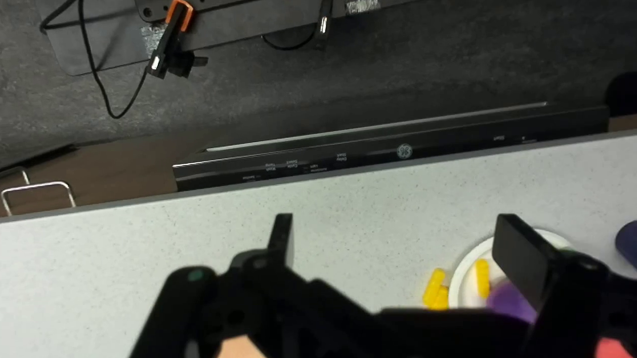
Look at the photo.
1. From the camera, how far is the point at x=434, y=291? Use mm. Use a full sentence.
In this image, the depth of the point at x=434, y=291 is roughly 481mm.
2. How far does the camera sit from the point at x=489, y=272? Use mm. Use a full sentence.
The distance from the camera to the point at x=489, y=272 is 469mm.
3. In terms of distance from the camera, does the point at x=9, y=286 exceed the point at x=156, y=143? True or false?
False.
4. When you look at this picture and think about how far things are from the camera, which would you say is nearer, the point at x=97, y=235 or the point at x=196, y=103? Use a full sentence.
Comparing how far the point at x=97, y=235 and the point at x=196, y=103 are from the camera, the nearer is the point at x=97, y=235.
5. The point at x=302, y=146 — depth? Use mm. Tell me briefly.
From the lens, the point at x=302, y=146 is about 486mm away.
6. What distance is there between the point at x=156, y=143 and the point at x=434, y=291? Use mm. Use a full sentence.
The straight-line distance between the point at x=156, y=143 and the point at x=434, y=291 is 907mm.
